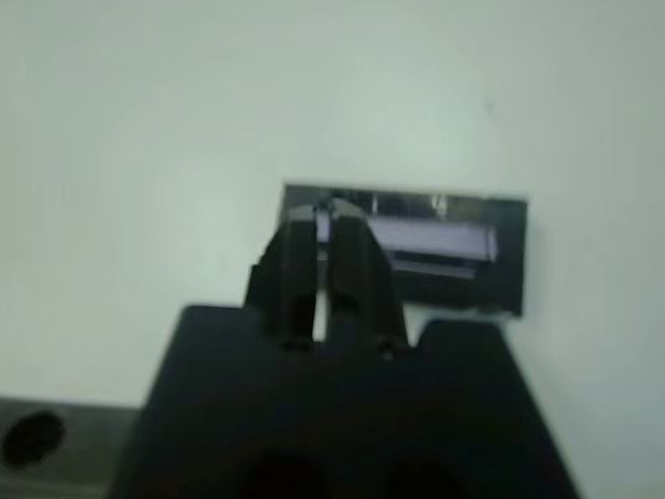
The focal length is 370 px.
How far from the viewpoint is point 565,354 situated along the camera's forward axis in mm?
183

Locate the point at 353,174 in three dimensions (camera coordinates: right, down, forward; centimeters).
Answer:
(1.3, -4.6, 22.2)

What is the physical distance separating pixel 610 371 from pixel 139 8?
392 mm

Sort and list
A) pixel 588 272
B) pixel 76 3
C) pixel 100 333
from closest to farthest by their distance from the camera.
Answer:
pixel 588 272 < pixel 100 333 < pixel 76 3

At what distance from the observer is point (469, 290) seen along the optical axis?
0.536ft

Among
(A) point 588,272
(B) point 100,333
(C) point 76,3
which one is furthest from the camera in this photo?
(C) point 76,3

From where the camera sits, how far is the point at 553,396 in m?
0.180

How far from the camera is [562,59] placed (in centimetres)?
21.2

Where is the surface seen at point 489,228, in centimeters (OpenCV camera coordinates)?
(7.1, -0.9, 16.8)

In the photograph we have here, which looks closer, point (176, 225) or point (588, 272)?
point (588, 272)

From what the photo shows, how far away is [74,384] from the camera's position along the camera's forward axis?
0.229m

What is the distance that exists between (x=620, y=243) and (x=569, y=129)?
67 millimetres

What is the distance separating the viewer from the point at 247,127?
242 millimetres

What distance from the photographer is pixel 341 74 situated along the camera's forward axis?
23.7 cm

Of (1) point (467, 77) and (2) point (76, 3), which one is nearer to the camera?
(1) point (467, 77)

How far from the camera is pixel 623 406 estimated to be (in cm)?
17.5

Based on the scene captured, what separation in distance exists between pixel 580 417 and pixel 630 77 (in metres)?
0.182

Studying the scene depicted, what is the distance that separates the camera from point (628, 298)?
0.601 ft

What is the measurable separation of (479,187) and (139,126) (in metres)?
0.232

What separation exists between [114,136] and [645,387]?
349 mm

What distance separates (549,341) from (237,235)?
0.590 feet

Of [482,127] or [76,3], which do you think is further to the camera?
[76,3]

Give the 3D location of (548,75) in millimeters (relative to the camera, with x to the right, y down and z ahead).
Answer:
(123, -99, 212)
